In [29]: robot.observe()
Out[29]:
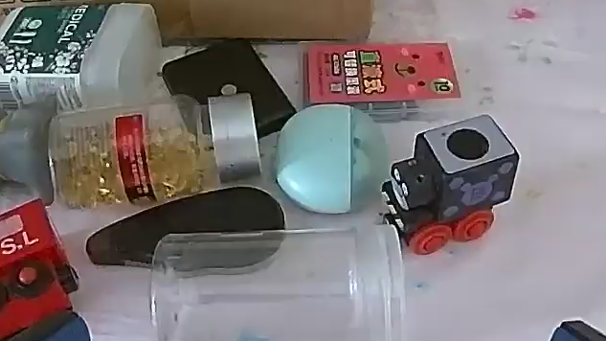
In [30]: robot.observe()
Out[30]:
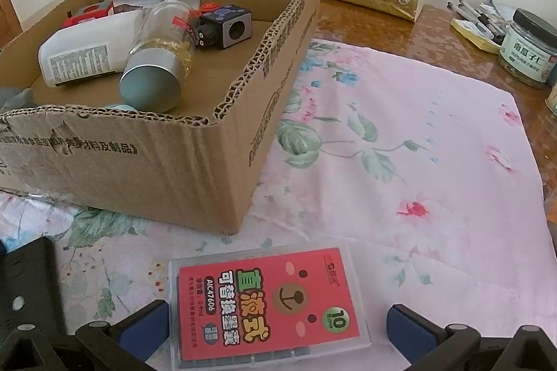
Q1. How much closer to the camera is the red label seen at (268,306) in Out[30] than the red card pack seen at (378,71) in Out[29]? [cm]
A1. 22.6 cm

